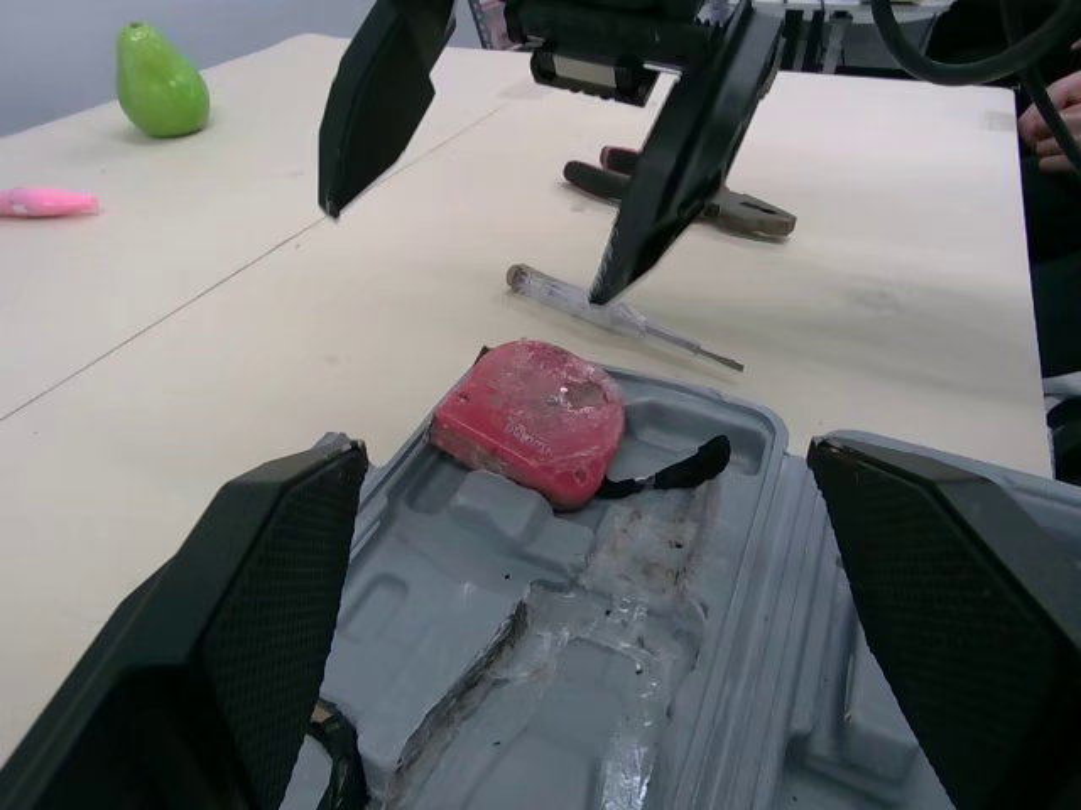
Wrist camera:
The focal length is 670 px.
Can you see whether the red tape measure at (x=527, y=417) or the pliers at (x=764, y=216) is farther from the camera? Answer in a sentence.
Between the pliers at (x=764, y=216) and the red tape measure at (x=527, y=417), the one that lies farther from the camera is the pliers.
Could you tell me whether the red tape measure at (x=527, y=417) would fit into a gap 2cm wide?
no
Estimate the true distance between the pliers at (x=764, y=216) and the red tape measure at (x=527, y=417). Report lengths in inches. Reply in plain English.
Straight-line distance, the pliers at (x=764, y=216) to the red tape measure at (x=527, y=417): 8.4in.
